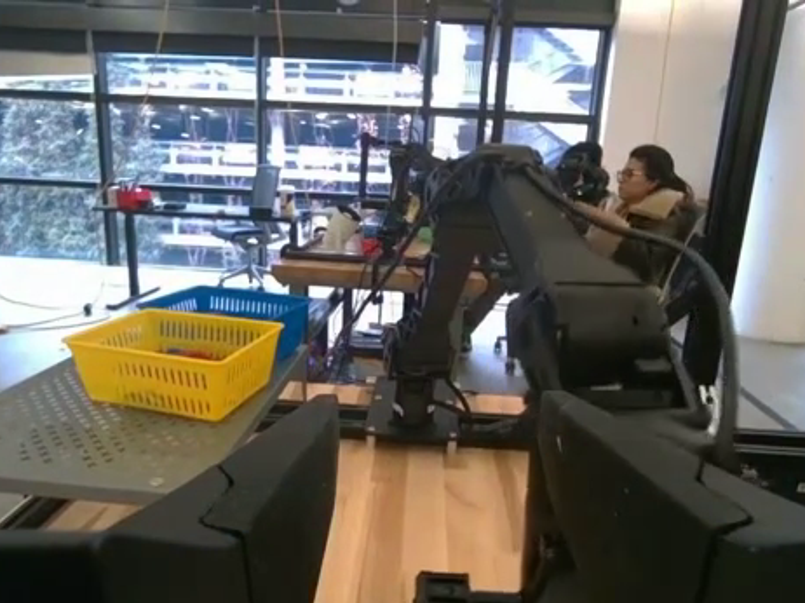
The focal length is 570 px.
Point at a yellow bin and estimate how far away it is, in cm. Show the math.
Position in the image: (138, 372)
Opposite edges: (72, 351), (271, 375)
Span in pixels = √((271 − 72)² + (375 − 351)²) = 200 px
Real span ≈ 16.5 cm
Depth = focal length × real span ÷ span in pixels = 570 × 16.5 ÷ 200 = 47.0 cm
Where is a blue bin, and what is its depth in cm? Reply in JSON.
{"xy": [243, 304], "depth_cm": 61.3}
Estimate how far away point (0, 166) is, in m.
4.410
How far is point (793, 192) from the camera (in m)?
3.665
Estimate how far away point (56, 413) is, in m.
0.451
